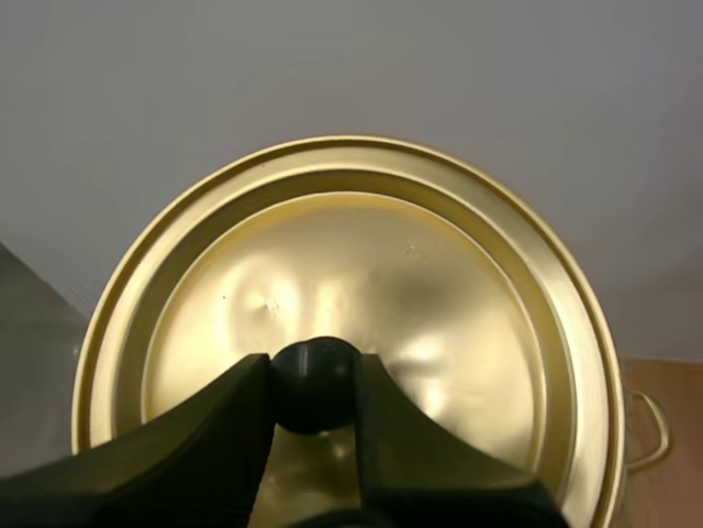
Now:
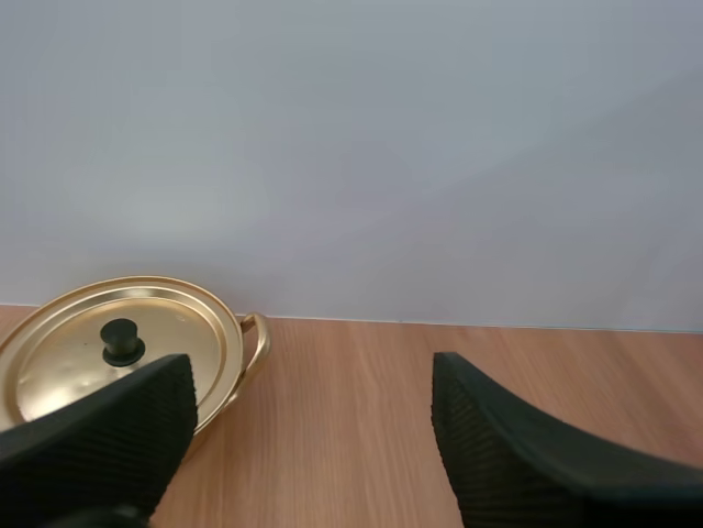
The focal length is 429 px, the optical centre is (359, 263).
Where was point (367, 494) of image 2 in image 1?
out of view
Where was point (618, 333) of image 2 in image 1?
out of view
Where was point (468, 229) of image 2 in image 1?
out of view
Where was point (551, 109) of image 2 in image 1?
out of view
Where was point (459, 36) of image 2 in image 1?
out of view
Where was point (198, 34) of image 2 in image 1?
[512, 85]
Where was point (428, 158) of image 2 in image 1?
out of view
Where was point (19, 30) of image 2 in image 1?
[302, 104]
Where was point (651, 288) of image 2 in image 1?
out of view
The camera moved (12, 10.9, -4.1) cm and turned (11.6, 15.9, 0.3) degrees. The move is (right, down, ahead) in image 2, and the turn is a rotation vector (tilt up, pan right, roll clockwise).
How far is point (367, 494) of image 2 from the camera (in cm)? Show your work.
Same point in image 1: out of view, so can't triangulate
Depth ≈ 34.3 cm
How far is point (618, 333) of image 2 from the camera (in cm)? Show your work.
Same point in image 1: out of view, so can't triangulate
Depth ≈ 54.4 cm
